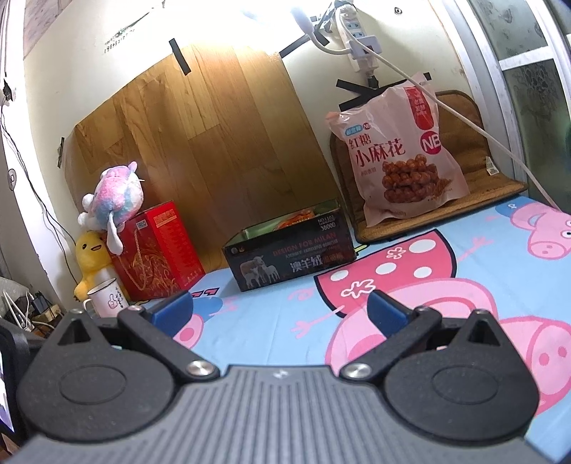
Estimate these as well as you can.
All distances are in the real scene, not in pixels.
**what is distance between the spot at pixel (x=489, y=93) and the spot at pixel (x=197, y=337)**
The vector from the spot at pixel (x=489, y=93) to the spot at pixel (x=197, y=337) has a length of 0.75 m.

**The spot at pixel (x=192, y=59) is it farther from camera than the spot at pixel (x=197, y=337)? Yes or no?**
yes

**how far away is the spot at pixel (x=281, y=98) from the camera in this shot**
Along the camera's viewing axis, the spot at pixel (x=281, y=98) is 0.50 m out.

**Is the spot at pixel (x=469, y=183) farther from the camera than the spot at pixel (x=161, y=155), or is it the other way around?**
Out of the spot at pixel (x=469, y=183) and the spot at pixel (x=161, y=155), the one further from the camera is the spot at pixel (x=161, y=155).

